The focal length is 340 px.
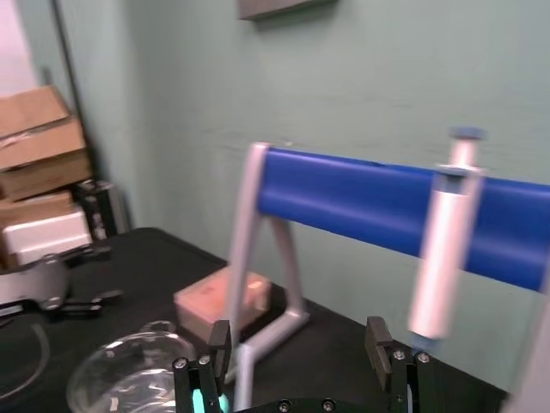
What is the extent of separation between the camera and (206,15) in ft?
2.969

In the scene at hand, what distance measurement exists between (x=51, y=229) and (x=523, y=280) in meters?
1.728

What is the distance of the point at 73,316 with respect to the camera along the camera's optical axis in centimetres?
37.2

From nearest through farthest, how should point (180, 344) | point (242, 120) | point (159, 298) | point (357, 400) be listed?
1. point (180, 344)
2. point (357, 400)
3. point (159, 298)
4. point (242, 120)

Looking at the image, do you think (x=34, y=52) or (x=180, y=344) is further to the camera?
(x=34, y=52)

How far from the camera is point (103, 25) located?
1303mm

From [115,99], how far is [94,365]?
1.382m

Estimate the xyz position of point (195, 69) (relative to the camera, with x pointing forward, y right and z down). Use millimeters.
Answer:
(1004, -247, -425)

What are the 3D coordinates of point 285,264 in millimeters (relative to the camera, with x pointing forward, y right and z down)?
(455, 10, 70)

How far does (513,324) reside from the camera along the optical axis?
1.972ft

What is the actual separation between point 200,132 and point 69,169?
92.0cm

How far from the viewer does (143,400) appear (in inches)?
12.61

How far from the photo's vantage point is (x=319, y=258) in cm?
89.2

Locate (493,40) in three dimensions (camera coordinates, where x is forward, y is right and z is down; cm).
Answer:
(50.9, 32.7, -26.1)

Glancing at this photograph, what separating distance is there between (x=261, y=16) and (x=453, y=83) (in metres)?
0.449

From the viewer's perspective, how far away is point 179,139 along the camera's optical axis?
117.7 centimetres

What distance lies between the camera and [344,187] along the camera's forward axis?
0.305 meters

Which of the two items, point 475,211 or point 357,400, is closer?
point 475,211

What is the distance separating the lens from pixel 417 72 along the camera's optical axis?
595 millimetres

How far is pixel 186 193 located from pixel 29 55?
65.16 inches

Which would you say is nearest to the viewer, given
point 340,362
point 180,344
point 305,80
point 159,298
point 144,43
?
point 180,344

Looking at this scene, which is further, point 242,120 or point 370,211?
point 242,120

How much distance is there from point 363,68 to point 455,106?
19.2 centimetres
